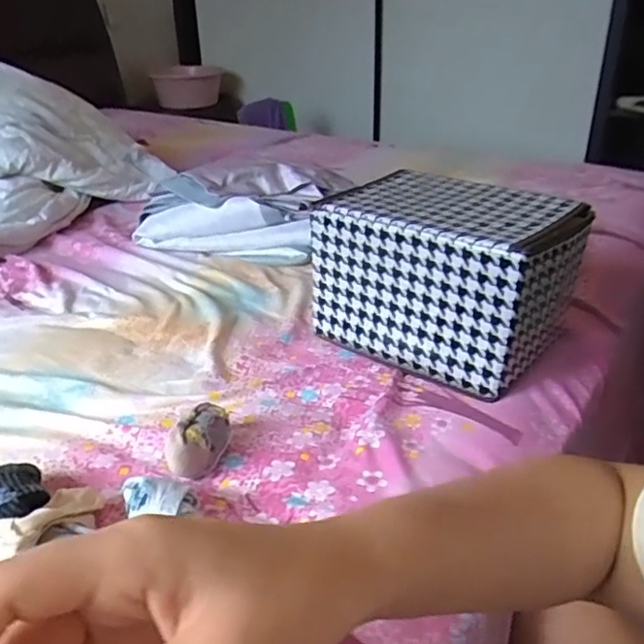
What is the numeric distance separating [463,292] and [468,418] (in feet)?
0.43

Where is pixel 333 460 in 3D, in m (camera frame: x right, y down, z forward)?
(0.010, 0.129, 0.580)

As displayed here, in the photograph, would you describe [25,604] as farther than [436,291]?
No

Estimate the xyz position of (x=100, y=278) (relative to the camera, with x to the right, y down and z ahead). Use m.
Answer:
(-0.346, -0.067, 0.969)

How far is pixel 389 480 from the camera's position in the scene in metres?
0.55

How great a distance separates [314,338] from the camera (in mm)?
794

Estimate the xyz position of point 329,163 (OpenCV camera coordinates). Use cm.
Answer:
(2.1, -46.2, 181.0)

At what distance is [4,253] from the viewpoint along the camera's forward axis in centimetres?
107.3

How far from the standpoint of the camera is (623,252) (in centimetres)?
102.9

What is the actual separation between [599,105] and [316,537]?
2741 mm

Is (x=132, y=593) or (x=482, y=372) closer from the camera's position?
(x=132, y=593)

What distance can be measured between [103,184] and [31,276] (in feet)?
1.24

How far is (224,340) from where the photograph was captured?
0.77m

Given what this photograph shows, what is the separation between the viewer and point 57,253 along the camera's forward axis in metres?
1.10

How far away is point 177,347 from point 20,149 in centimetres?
70.4

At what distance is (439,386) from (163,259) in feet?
1.78

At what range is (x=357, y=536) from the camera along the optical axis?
0.23 meters

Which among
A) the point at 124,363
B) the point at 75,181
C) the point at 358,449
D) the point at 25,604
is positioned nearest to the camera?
the point at 25,604

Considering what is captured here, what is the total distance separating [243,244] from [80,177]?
453 mm

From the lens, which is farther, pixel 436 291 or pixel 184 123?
pixel 184 123

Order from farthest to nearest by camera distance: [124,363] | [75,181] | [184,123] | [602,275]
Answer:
[184,123]
[75,181]
[602,275]
[124,363]

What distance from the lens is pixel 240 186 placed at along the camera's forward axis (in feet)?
3.68

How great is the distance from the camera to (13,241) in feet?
3.53
